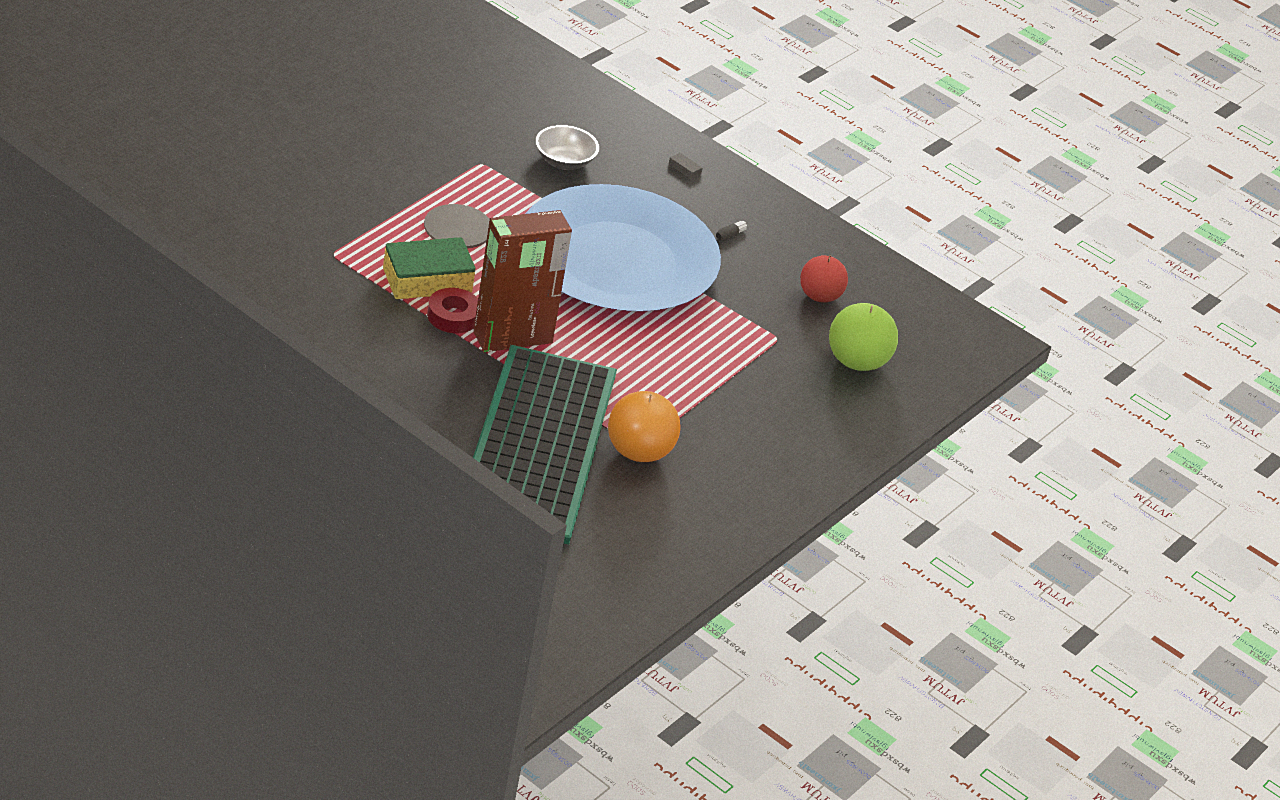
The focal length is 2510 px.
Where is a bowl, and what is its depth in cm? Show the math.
Location: (566, 147)
Edge pixels: (537, 147), (598, 147)
Apparent size = 598 - 537 = 61 px
Physical size ≈ 8.0 cm
Depth = focal length × physical size / apparent size = 2510 × 8.0 / 61 = 329.2 cm
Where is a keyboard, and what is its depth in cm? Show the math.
Location: (546, 428)
Edge pixels: (483, 426), (592, 456)
Apparent size = √((592 - 483)² + (456 - 426)²) = 113 px
Physical size ≈ 12.9 cm
Depth = focal length × physical size / apparent size = 2510 × 12.9 / 113 = 286.5 cm
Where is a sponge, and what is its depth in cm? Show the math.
Location: (428, 267)
Edge pixels: (384, 271), (473, 264)
Apparent size = √((473 - 384)² + (271 - 264)²) = 89 px
Physical size ≈ 10.7 cm
Depth = focal length × physical size / apparent size = 2510 × 10.7 / 89 = 301.8 cm
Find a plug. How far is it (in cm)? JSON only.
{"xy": [731, 230], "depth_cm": 322.8}
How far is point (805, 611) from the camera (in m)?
3.911
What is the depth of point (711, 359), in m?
3.041
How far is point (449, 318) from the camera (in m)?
2.993
